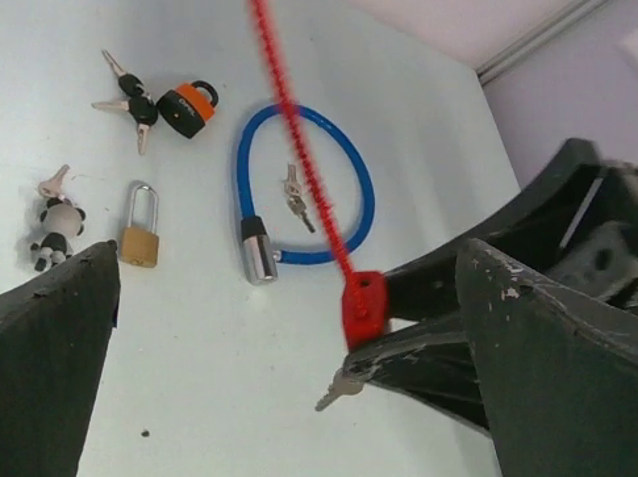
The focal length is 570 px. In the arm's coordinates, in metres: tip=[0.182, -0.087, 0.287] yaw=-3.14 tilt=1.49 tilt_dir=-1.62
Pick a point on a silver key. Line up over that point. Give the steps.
Silver key: pixel (345, 385)
Where the gripper would land: (3, 434)
Offset right in the picture ≈ 0.091 m
Offset up in the picture ≈ 0.000 m
Picture right, in the arm's axes = (cos(yaw), sin(yaw)) = (cos(-3.14), sin(-3.14)) = (-1.000, -0.002)
Picture up, in the arm's axes = (-sin(yaw), cos(yaw)) = (0.002, -1.000)
Move = offset right * picture right + offset up * picture up = 0.091 * (-1.000, -0.002) + 0.000 * (0.002, -1.000) = (-0.091, 0.000) m
New position = tip + move = (0.182, -0.087) + (-0.091, 0.000) = (0.091, -0.087) m
Length of the move = sqrt((-0.091)^2 + 0.000^2) = 0.091 m
Lined up to begin with (within 0.02 m)? 0.091 >= 0.02, so no
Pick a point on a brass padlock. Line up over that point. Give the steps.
Brass padlock: pixel (140, 237)
Where the gripper would land: (3, 434)
Offset right in the picture ≈ 0.058 m
Offset up in the picture ≈ 0.151 m
Picture right, in the arm's axes = (cos(yaw), sin(yaw)) = (cos(-3.14), sin(-3.14)) = (-1.000, -0.002)
Picture up, in the arm's axes = (-sin(yaw), cos(yaw)) = (0.002, -1.000)
Move = offset right * picture right + offset up * picture up = 0.058 * (-1.000, -0.002) + 0.151 * (0.002, -1.000) = (-0.058, -0.151) m
New position = tip + move = (0.182, -0.087) + (-0.058, -0.151) = (0.124, -0.238) m
Length of the move = sqrt((-0.058)^2 + (-0.151)^2) = 0.162 m
Lined up to begin with (within 0.02 m)? 0.162 >= 0.02, so no
